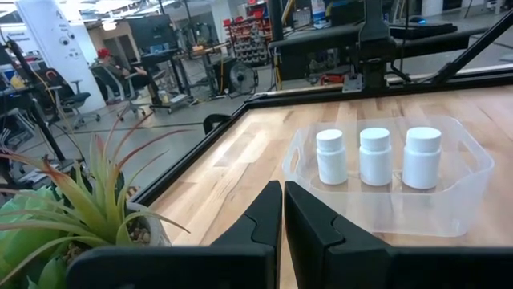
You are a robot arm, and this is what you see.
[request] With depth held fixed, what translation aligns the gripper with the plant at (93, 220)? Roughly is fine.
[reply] 10 centimetres left, 3 centimetres down
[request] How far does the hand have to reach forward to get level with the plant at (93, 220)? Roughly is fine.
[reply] 2 centimetres
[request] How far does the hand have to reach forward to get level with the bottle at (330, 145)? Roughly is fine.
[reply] 23 centimetres
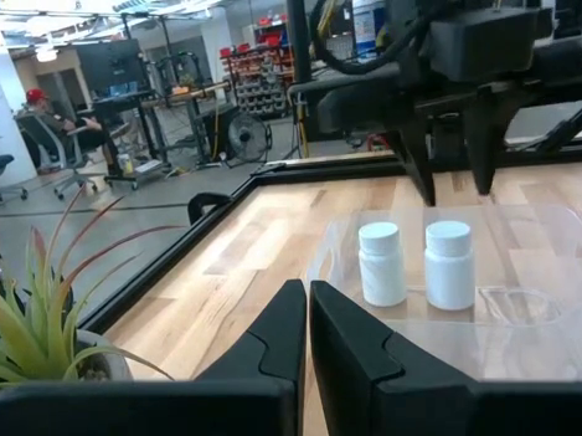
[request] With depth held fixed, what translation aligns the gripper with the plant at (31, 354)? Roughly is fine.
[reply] 10 centimetres left, 4 centimetres down
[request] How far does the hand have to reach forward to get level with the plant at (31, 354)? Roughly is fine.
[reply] 2 centimetres
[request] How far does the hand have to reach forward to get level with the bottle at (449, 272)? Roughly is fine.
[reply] 20 centimetres
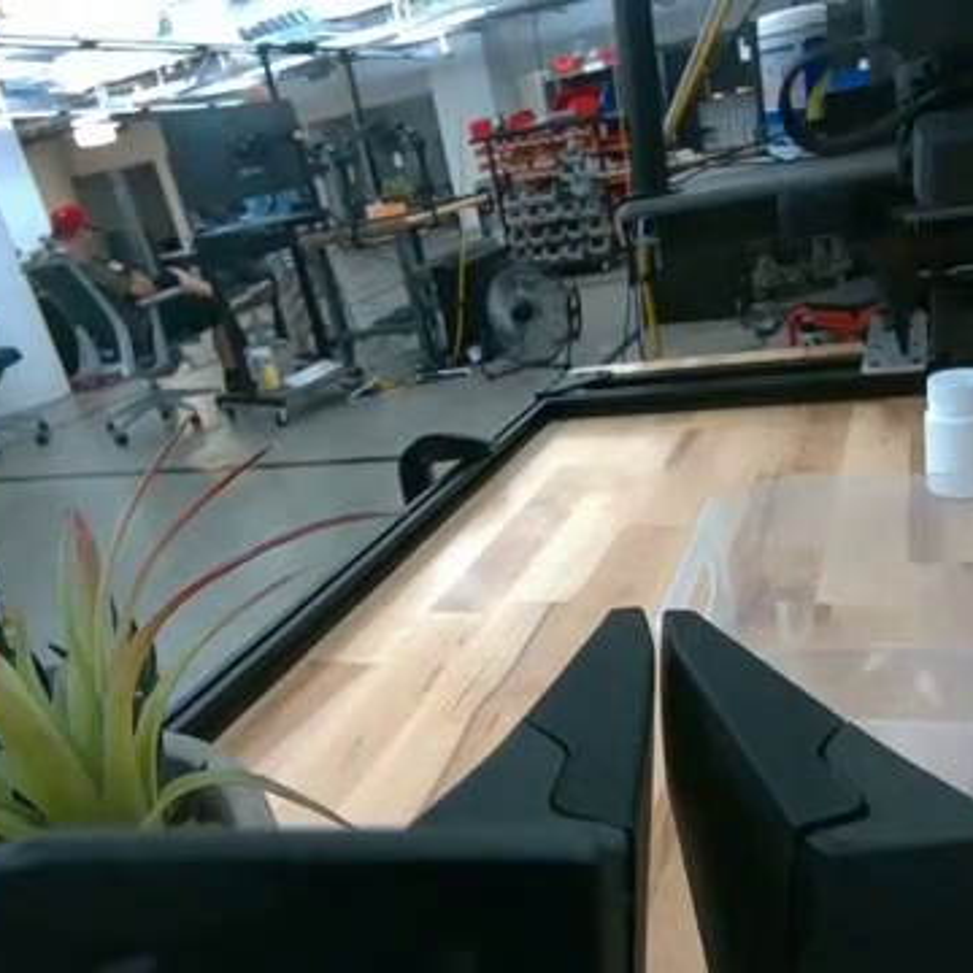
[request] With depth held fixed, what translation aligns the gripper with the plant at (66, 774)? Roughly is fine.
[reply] 9 centimetres left, 4 centimetres down
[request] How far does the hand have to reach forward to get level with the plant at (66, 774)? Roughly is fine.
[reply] 2 centimetres
